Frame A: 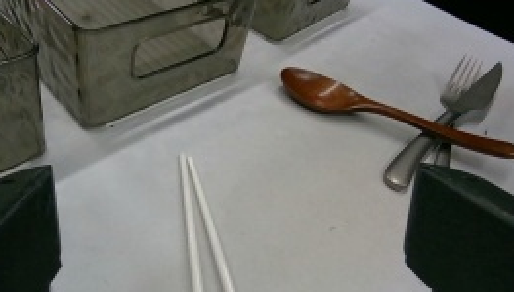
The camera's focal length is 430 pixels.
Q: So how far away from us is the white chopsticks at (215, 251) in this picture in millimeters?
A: 238 millimetres
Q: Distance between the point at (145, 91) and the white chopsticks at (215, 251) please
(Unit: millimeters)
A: 124 millimetres
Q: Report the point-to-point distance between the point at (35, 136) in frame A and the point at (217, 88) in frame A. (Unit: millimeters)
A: 152 millimetres
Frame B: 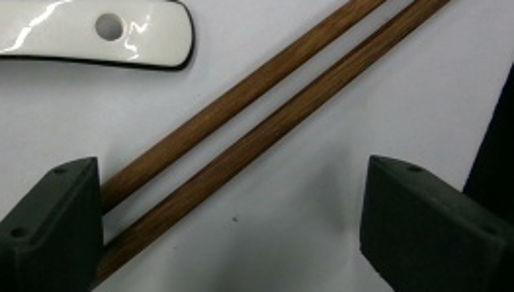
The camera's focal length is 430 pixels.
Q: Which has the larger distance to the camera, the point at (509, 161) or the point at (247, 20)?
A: the point at (509, 161)
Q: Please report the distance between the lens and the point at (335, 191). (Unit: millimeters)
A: 114 millimetres
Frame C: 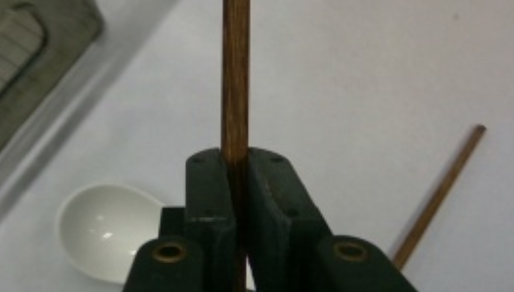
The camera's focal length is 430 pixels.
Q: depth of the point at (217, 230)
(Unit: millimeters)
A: 71 millimetres
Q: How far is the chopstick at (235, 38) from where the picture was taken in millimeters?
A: 88 millimetres
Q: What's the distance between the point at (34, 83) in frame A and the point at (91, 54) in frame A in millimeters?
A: 37 millimetres
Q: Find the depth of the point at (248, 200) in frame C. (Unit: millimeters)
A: 92 millimetres
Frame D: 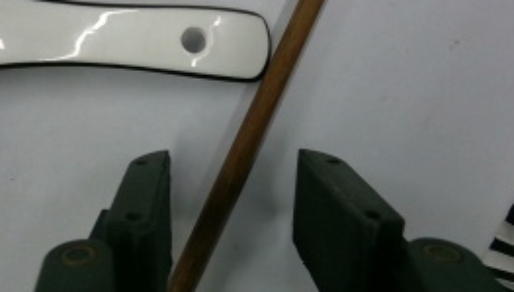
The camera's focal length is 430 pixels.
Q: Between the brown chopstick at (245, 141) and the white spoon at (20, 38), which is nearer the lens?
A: the white spoon
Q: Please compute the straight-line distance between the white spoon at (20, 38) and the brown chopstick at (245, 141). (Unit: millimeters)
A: 62 millimetres
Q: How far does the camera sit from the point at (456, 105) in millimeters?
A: 122 millimetres
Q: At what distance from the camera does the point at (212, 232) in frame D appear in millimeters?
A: 117 millimetres
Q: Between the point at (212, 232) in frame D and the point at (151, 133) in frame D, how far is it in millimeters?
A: 32 millimetres
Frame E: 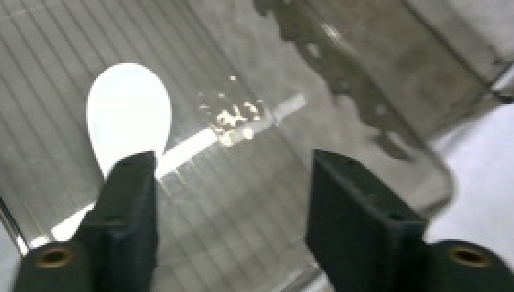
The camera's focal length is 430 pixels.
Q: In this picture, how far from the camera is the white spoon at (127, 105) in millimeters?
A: 203 millimetres
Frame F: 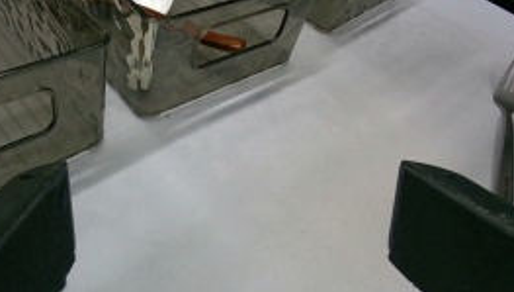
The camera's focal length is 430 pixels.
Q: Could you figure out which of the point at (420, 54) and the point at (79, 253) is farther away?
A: the point at (420, 54)
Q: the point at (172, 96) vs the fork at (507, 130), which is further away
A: the fork at (507, 130)
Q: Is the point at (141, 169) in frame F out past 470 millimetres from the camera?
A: no
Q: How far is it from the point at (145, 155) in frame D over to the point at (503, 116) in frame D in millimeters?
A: 96 millimetres
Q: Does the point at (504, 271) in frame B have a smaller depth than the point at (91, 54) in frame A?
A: yes
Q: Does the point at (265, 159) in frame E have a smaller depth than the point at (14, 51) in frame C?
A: no
